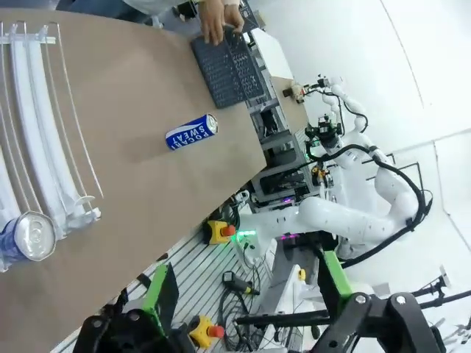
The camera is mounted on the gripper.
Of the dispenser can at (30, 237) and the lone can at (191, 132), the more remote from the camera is the lone can.
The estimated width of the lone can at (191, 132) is 1.9 inches.
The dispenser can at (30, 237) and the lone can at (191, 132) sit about 18.0 inches from each other.
